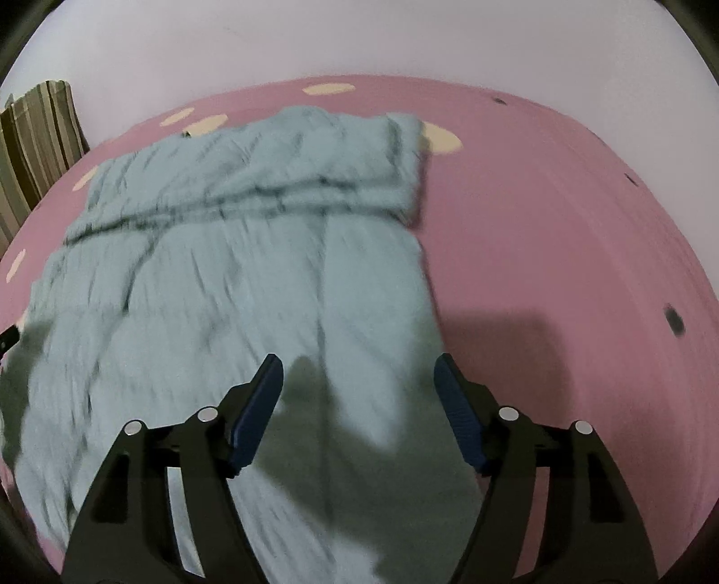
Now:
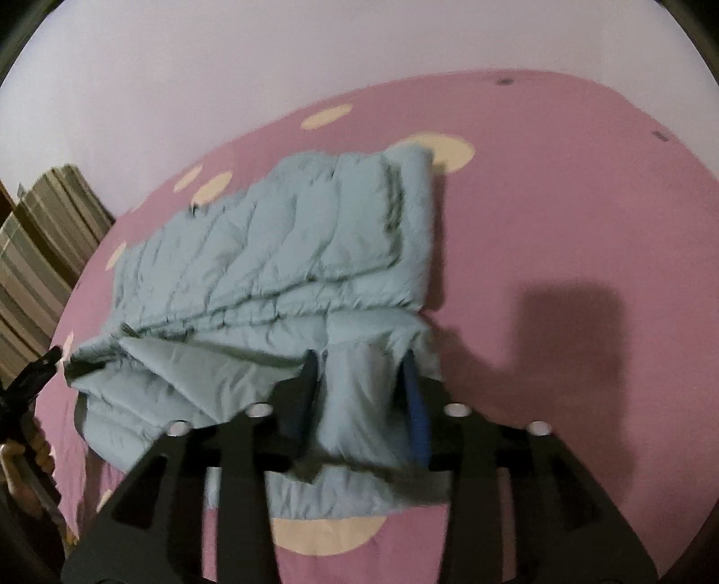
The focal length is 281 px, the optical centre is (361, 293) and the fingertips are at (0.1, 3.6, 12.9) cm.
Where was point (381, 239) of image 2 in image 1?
[385, 162]
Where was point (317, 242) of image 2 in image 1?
[323, 162]
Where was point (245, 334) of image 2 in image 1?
[245, 220]
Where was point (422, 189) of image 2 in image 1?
[416, 145]
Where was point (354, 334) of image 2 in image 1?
[353, 232]
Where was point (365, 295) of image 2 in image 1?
[370, 200]
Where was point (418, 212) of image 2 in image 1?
[411, 158]
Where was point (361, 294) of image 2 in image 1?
[366, 199]
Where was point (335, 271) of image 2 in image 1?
[345, 176]
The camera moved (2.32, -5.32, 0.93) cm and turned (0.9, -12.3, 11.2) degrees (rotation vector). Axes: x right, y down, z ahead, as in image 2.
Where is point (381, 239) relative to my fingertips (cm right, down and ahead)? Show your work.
Match in image 1: (385, 162)
Lens distortion: too large to triangulate
Depth by eye ~ 17.3 cm
Right of the camera = (x - centre x) * depth / focal length = (381 - 361) * 17.3 / 281 = 1.2 cm
Down from the camera = (y - centre y) * depth / focal length = (239 - 293) * 17.3 / 281 = -3.3 cm
Offset = (right, down, depth) - fingertips = (1.2, -3.3, 17.3) - (0.1, 3.6, 12.9) = (1.1, -6.9, 4.4) cm
Between the fingers? no
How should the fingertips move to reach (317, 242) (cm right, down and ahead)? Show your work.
Match in image 1: (323, 162)
Lens distortion: too large to triangulate
Depth by eye ~ 18.9 cm
Right of the camera = (x - centre x) * depth / focal length = (317 - 361) * 18.9 / 281 = -3.0 cm
Down from the camera = (y - centre y) * depth / focal length = (242 - 293) * 18.9 / 281 = -3.4 cm
Offset = (right, down, depth) - fingertips = (-3.0, -3.4, 18.9) - (0.1, 3.6, 12.9) = (-3.1, -7.0, 6.0) cm
Between the fingers? no
